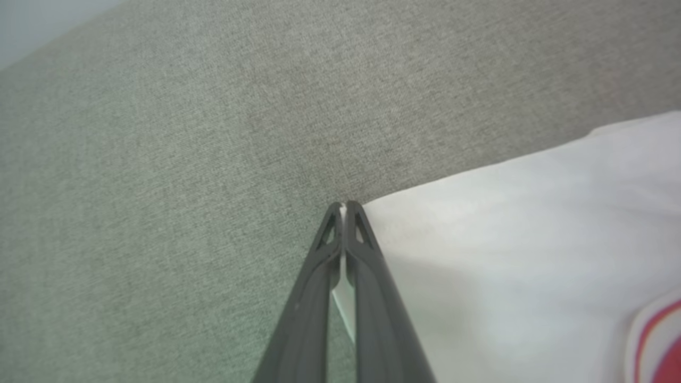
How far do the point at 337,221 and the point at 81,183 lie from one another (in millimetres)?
131

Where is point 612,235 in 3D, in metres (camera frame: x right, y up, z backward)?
(0.104, -0.013, -0.094)

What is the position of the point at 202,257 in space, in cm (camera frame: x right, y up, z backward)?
(-6.0, -2.4, -11.0)

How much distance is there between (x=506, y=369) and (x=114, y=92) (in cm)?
21.8

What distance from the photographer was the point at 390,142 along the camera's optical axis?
0.110 meters

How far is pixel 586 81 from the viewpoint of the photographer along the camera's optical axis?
10.7 centimetres

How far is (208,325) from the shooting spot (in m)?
0.107

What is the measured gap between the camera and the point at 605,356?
8.9 cm

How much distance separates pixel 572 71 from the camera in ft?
0.355

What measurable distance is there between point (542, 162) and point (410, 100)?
5.9 centimetres

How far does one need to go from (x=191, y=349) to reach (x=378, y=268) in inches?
3.64

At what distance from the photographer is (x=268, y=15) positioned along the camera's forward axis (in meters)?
0.127

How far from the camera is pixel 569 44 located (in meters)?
0.110

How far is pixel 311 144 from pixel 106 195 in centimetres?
10.2

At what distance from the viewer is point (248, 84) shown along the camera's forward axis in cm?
12.0

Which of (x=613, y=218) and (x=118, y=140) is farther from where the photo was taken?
(x=118, y=140)

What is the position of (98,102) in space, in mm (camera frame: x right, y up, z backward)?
(-127, 52, -129)

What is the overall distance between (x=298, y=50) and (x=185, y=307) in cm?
12.6

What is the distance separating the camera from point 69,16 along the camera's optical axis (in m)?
0.147

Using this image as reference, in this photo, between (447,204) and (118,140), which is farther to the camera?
(118,140)
